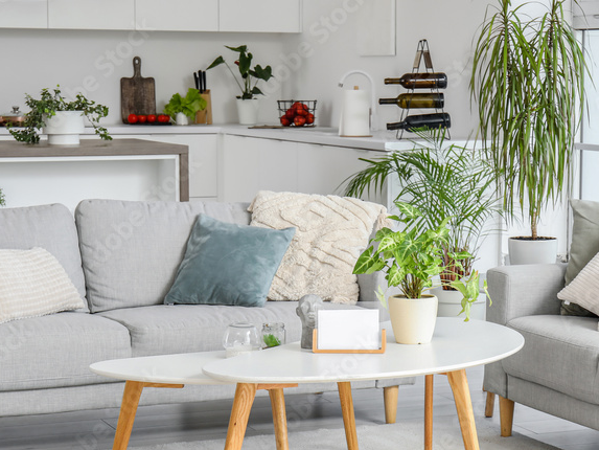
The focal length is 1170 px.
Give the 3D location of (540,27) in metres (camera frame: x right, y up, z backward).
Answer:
(1.14, 0.94, -5.50)

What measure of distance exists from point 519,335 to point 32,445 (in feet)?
5.36

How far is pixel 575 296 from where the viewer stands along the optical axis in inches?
151

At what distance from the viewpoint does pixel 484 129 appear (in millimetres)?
5406

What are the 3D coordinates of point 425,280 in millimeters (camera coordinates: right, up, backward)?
(342, -151, -3139)

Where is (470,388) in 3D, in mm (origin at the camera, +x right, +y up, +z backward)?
(676, -646, -4561)

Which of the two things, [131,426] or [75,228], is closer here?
[131,426]

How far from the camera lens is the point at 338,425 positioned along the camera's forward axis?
13.2 feet

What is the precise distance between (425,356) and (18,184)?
141 inches

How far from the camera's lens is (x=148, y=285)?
13.8 ft

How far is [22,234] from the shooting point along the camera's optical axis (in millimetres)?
4104

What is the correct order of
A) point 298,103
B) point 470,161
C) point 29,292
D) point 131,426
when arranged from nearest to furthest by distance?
point 131,426
point 29,292
point 470,161
point 298,103

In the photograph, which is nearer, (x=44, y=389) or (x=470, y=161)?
(x=44, y=389)

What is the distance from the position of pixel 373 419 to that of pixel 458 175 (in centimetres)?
185

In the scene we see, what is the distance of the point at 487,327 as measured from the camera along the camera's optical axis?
339cm

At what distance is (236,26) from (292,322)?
467 centimetres

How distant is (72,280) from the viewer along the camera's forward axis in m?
4.11

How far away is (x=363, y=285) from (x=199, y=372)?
4.43ft

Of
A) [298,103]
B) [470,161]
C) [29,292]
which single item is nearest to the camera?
[29,292]

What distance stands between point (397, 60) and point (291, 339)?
3.50 meters

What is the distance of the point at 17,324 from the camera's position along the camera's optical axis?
3679mm

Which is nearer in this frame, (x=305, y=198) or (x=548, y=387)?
(x=548, y=387)

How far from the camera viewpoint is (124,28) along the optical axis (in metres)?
7.98
